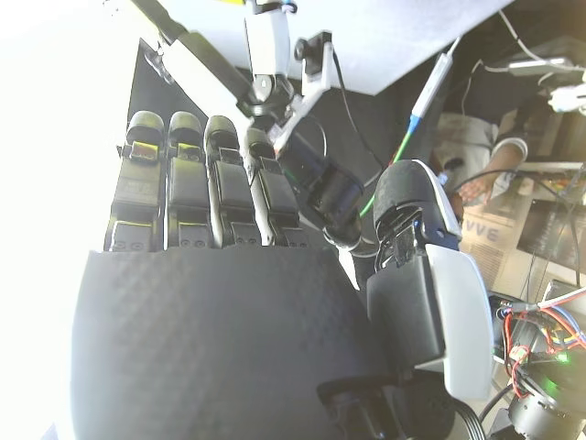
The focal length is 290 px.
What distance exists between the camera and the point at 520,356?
291 millimetres

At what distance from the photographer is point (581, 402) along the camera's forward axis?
254 mm

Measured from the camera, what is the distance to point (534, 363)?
0.956 feet

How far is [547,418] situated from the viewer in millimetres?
262

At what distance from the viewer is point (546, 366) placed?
0.958 ft

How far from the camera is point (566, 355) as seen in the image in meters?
0.298

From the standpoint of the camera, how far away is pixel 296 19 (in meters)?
0.487

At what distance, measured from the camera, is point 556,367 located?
0.951 feet
